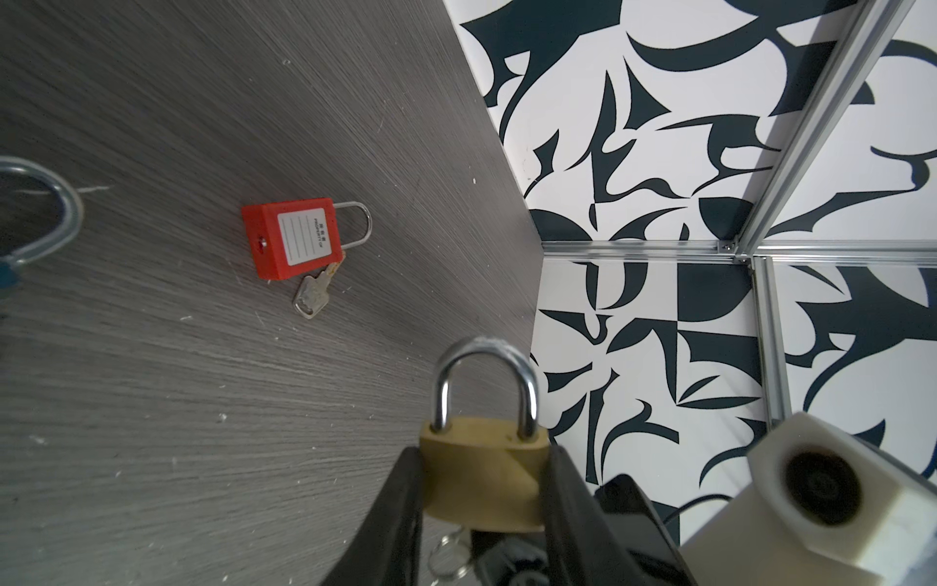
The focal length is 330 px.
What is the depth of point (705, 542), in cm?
13.7
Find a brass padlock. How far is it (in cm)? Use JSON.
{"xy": [483, 456], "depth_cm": 8.6}
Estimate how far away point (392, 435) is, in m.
0.30
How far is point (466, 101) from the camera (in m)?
0.41
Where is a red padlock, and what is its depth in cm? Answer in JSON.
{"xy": [294, 240], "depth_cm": 18.6}
